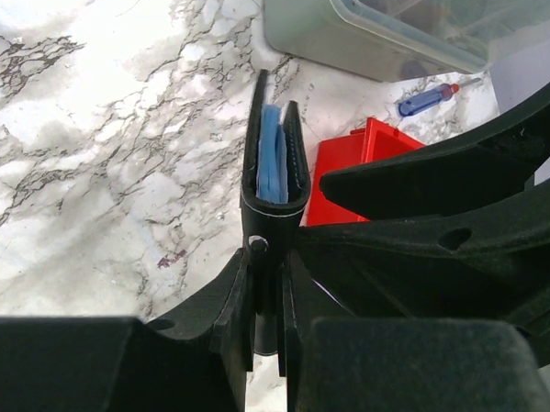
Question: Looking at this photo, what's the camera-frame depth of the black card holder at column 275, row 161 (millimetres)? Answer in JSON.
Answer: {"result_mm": 122}

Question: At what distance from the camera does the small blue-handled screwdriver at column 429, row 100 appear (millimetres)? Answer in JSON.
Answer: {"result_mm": 462}

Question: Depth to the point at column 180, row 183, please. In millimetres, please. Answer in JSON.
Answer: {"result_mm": 299}

